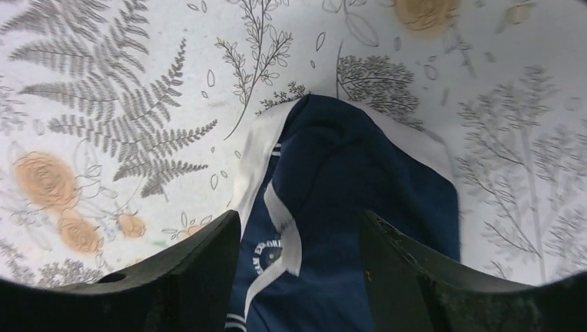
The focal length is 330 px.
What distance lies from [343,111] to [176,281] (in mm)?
107

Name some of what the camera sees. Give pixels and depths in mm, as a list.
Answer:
- small round emblem (270, 254): 213 mm
- underwear (328, 187): 166 mm

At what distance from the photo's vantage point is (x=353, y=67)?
0.546 feet

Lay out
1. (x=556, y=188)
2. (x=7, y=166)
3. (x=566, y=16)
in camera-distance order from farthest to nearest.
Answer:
(x=7, y=166)
(x=556, y=188)
(x=566, y=16)

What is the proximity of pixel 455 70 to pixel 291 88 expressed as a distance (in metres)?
0.08

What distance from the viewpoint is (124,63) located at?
176 mm

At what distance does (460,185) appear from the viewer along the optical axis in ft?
0.61

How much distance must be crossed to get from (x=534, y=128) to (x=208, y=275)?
0.577ft

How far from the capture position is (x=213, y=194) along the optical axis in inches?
7.93

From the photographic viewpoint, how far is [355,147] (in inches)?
6.36

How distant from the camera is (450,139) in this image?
0.18 m

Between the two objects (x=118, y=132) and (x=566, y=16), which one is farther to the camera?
(x=118, y=132)

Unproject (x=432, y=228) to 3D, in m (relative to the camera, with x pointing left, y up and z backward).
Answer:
(-0.074, -0.033, -0.173)

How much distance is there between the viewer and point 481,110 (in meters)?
0.17

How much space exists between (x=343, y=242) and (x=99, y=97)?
0.504 feet

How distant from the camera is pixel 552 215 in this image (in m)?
0.19

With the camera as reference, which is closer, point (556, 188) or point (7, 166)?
point (556, 188)

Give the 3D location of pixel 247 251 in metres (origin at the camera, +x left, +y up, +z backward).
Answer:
(0.030, -0.056, -0.214)
